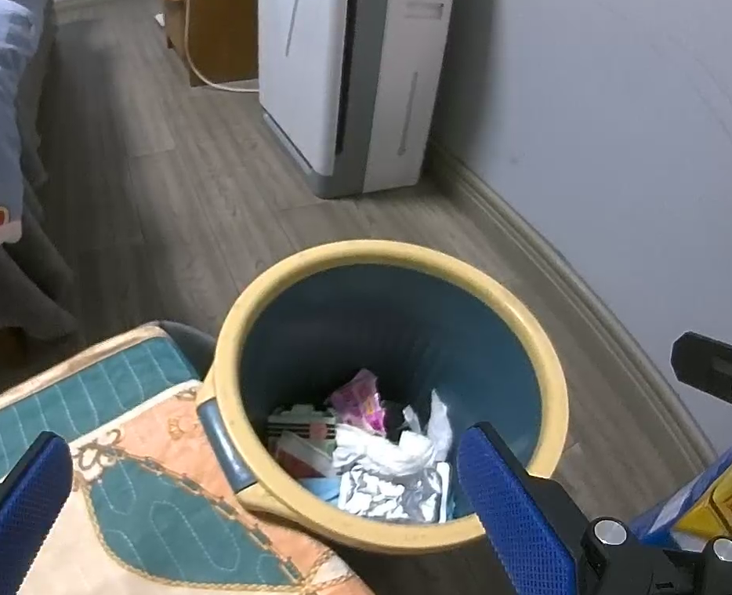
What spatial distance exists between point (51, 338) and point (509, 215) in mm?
787

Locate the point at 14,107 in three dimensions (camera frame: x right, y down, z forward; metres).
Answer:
(-0.304, -0.175, 0.322)

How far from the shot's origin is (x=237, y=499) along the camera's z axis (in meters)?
0.258

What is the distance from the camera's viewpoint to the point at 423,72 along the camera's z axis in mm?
804

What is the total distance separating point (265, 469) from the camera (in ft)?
0.856

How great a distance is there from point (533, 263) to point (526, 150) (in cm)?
19.5

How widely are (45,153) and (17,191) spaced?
2.507 ft

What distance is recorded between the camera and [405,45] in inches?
29.39

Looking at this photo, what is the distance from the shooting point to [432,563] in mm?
482

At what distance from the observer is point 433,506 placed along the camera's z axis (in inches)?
15.50

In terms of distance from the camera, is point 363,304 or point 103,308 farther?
point 103,308

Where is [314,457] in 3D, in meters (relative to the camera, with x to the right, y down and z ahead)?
(-0.044, 0.147, 0.427)

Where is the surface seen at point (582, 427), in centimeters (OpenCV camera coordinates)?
(32.6, 18.5, 64.4)

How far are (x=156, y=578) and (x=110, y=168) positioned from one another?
90.8 cm

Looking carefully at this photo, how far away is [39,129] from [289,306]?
3.536 feet

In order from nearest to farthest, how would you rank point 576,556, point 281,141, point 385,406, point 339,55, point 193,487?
1. point 576,556
2. point 193,487
3. point 385,406
4. point 339,55
5. point 281,141

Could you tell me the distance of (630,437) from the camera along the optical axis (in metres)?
0.640

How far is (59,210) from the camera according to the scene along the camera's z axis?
0.777 m

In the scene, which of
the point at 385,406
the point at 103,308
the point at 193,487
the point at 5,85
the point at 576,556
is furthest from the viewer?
the point at 103,308

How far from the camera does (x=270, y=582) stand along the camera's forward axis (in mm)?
242

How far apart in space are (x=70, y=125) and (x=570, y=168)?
45.20 inches

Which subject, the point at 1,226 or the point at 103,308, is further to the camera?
the point at 103,308

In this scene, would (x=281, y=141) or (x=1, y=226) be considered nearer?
(x=1, y=226)
